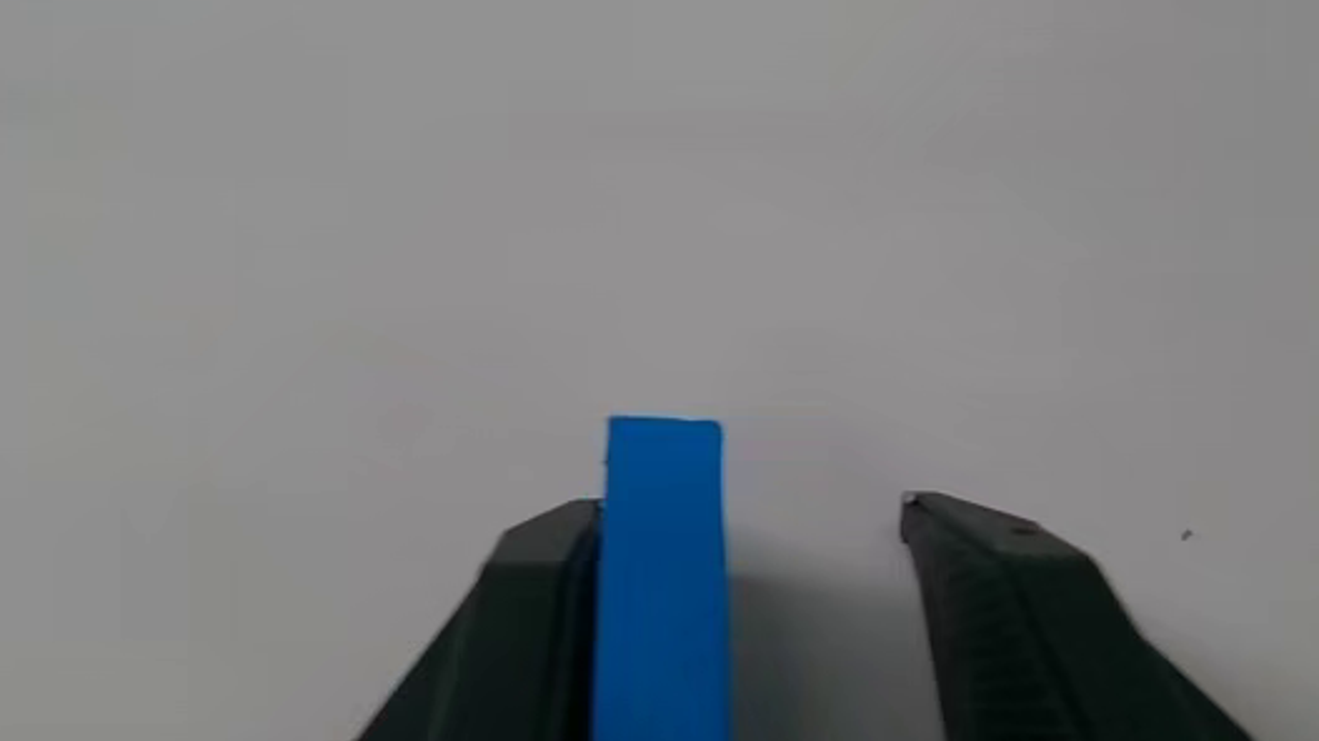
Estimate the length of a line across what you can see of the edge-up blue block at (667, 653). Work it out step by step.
Actual size ≈ 1.0 cm
Edge pixels: (594, 653), (729, 653)
Size in pixels = 729 - 594 = 135 px
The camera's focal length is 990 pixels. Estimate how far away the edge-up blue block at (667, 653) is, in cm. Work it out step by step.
Distance from the camera = focal length × actual size / size in pixels = 990 × 1.0 / 135 = 7.3 cm
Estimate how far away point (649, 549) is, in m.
0.08
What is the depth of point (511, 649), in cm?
6.6
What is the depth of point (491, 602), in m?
0.07
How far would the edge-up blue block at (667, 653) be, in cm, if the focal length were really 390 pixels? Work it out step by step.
Distance from the camera = focal length × actual size / size in pixels = 390 × 1.0 / 135 = 2.9 cm
